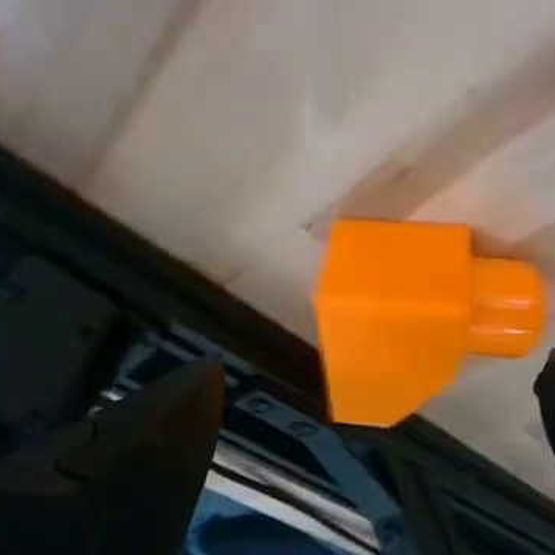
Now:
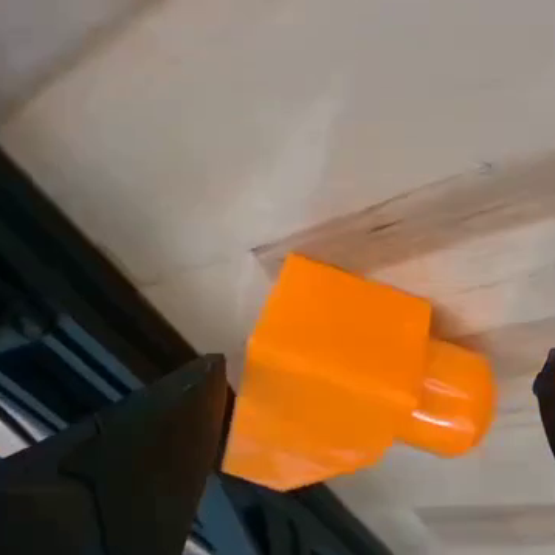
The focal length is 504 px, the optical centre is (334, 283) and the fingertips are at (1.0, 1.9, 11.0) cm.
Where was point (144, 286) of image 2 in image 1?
[227, 282]
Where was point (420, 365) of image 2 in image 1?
[468, 284]
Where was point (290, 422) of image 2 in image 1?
[372, 360]
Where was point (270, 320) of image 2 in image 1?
[328, 279]
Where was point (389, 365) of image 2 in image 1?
[436, 286]
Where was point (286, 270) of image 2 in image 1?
[332, 235]
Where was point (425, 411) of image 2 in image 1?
[483, 324]
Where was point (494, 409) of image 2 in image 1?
[550, 311]
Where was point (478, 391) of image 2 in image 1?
[530, 296]
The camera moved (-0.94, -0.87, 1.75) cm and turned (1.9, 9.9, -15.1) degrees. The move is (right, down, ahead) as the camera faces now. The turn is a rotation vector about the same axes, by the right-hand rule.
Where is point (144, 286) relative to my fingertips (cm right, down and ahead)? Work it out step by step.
In image 1: (227, 282)
Lens distortion: small
Without the rotation = (227, 282) rotated by (-1.9, -9.9, 15.1) degrees = (135, 258)
Disparity in y = 258 − 286 = -28 px
Pixels from centre = 258 − 283 = -25 px
Depth = (focal length × move down − pixels from centre × move ahead) ÷ disparity = (504 × (-0.87) − (-25) × 1.75) ÷ (-28) = (-438.48 − (-43.75)) ÷ (-28) = -394.73 ÷ (-28) = 14.1 cm
Right of the camera = (x − centre x) × depth ÷ focal length = (144 − 334) × 14.1 ÷ 504 = -5.3 cm
Down from the camera = (y − centre y) × depth ÷ focal length = (286 − 283) × 14.1 ÷ 504 = 0.1 cm
From the fingertips = (right, down, depth) − fingertips = (-5.3, 0.1, 14.1) − (1.0, 1.9, 11.0) = (-6.3, -1.8, 3.1) cm
Between the fingers? no
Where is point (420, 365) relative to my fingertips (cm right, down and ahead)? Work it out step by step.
In image 1: (468, 284)
Lens distortion: small
Without the rotation = (468, 284) rotated by (-1.9, -9.9, 15.1) degrees = (372, 323)
Disparity in x = 372 − 420 = -48 px
Pixels from centre = 372 − 334 = 38 px
Depth = (focal length × move right − pixels from centre × move ahead) ÷ disparity = (504 × (-0.94) − 38 × 1.75) ÷ (-48) = (-473.76 − 66.5) ÷ (-48) = -540.26 ÷ (-48) = 11.3 cm
Right of the camera = (x − centre x) × depth ÷ focal length = (420 − 334) × 11.3 ÷ 504 = 1.9 cm
Down from the camera = (y − centre y) × depth ÷ focal length = (365 − 283) × 11.3 ÷ 504 = 1.8 cm
From the fingertips = (right, down, depth) − fingertips = (1.9, 1.8, 11.3) − (1.0, 1.9, 11.0) = (0.9, -0.1, 0.3) cm
Between the fingers? yes
